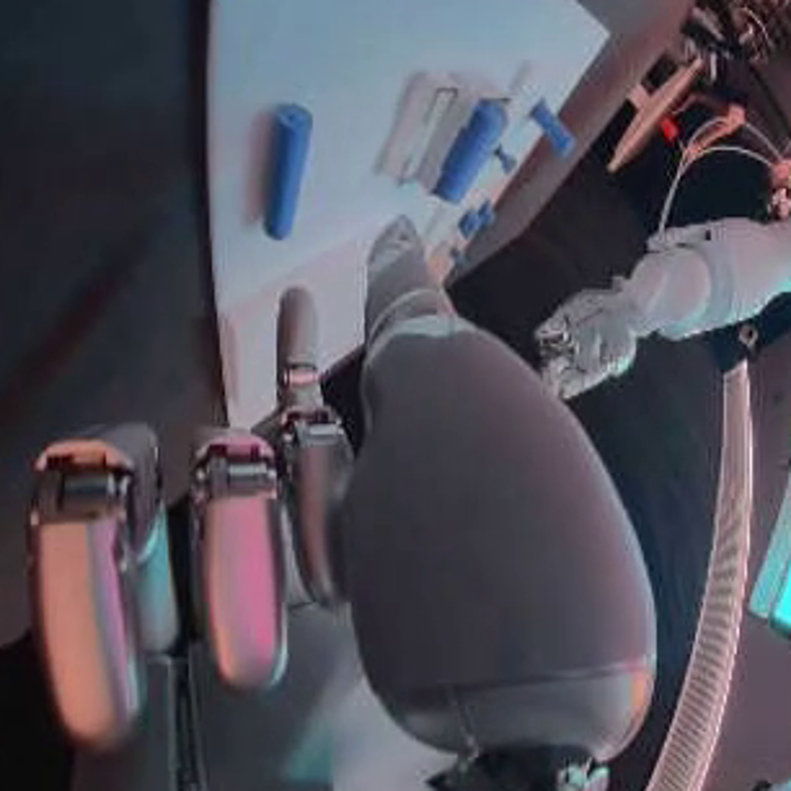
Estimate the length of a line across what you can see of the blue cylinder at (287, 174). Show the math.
Real size ≈ 4.8 cm
Endpoints: (282, 239), (294, 105)
Apparent size = √((294 − 282)² + (239 − 105)²) = 135 px
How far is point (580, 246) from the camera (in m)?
1.391
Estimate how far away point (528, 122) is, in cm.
27.3
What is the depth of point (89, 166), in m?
0.079
